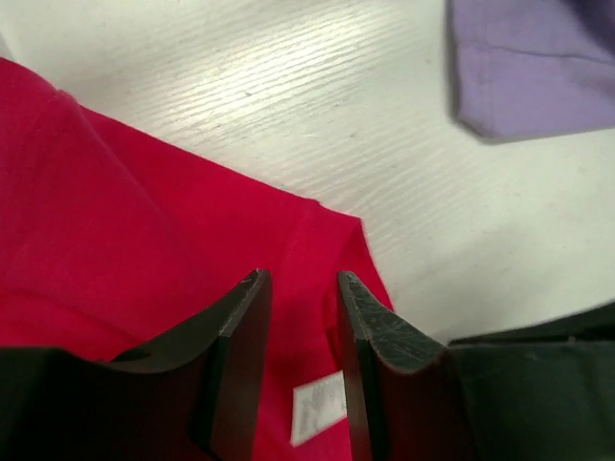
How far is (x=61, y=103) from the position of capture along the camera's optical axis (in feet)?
0.543

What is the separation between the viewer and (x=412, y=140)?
0.224 meters

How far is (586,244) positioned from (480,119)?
0.111m

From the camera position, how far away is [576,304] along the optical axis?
256mm

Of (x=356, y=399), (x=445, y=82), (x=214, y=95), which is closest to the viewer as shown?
(x=356, y=399)

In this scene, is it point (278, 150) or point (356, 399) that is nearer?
point (356, 399)

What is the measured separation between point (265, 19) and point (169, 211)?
4.15 inches

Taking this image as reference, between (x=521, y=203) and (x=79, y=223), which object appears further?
(x=521, y=203)

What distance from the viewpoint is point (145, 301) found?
17.8 cm

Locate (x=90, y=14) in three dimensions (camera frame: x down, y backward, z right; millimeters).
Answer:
(-97, -185, -97)

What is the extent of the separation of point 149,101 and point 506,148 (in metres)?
0.196

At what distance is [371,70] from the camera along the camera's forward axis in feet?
0.710

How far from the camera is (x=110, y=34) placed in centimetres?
18.7

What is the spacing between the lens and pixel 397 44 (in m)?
0.219

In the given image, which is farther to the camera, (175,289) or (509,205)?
(509,205)

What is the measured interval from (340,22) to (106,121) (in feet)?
0.407

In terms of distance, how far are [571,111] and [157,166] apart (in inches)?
9.31

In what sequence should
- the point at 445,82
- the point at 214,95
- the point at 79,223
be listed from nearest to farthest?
the point at 79,223 < the point at 214,95 < the point at 445,82

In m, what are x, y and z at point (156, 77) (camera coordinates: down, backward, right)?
(-0.072, -0.193, -0.071)

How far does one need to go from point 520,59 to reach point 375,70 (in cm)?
8.8

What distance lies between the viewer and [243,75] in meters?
0.202

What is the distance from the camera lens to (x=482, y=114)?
226mm

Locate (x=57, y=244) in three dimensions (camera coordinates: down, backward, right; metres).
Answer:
(0.006, -0.168, -0.102)
